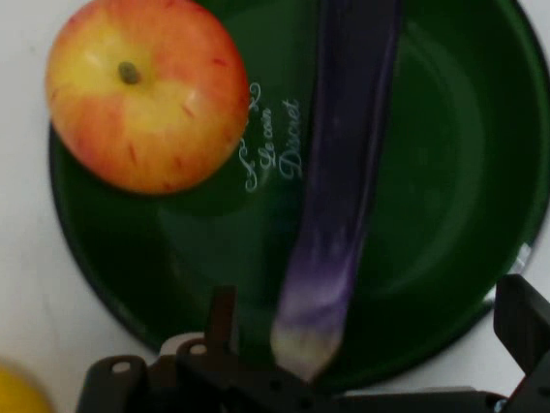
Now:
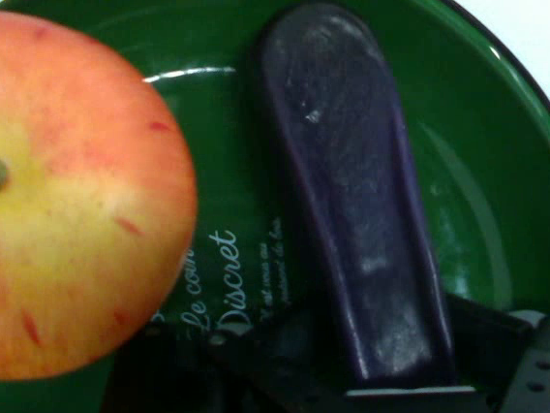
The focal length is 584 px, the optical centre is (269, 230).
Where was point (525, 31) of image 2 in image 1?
out of view
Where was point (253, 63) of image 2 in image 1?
out of view
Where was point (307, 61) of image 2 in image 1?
out of view
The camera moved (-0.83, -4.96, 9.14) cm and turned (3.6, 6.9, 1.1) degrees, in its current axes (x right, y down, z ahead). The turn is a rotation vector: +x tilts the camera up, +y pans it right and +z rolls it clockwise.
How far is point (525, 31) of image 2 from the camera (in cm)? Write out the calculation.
Match in image 1: out of view, so can't triangulate
Depth by eye ≈ 19.5 cm
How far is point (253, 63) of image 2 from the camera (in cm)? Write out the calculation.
Match in image 1: out of view, so can't triangulate
Depth by eye ≈ 16.3 cm
